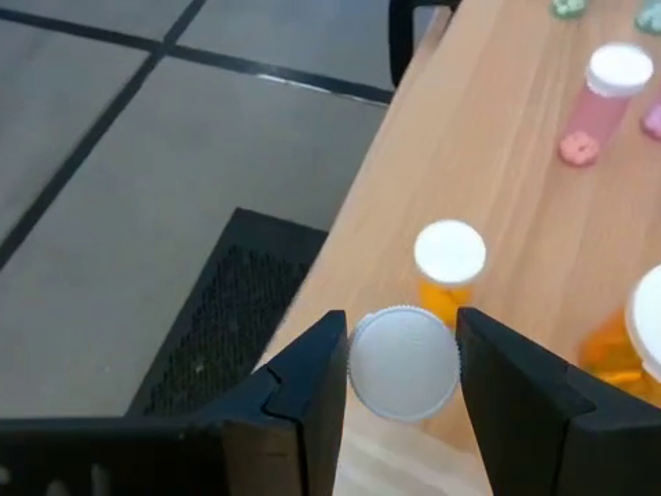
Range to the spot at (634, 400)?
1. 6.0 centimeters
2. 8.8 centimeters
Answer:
1
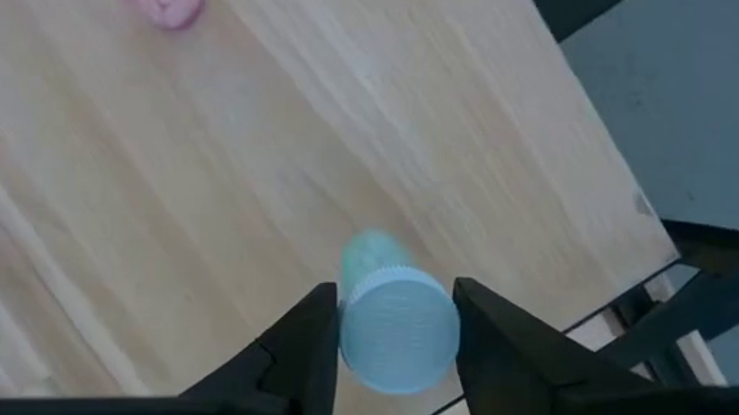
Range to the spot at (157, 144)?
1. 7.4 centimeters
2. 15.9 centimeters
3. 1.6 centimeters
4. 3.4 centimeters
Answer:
2
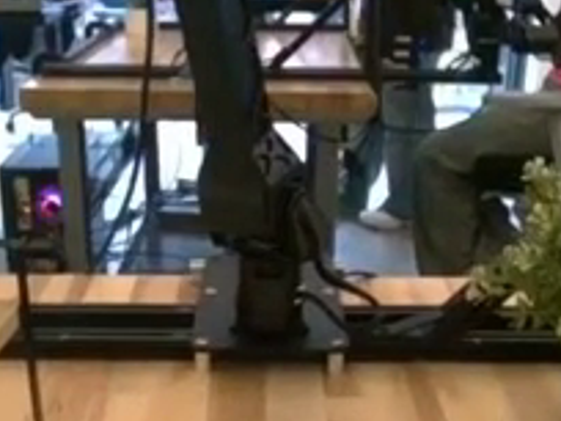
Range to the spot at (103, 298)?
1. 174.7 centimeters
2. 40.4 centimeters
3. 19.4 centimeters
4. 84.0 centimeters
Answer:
4
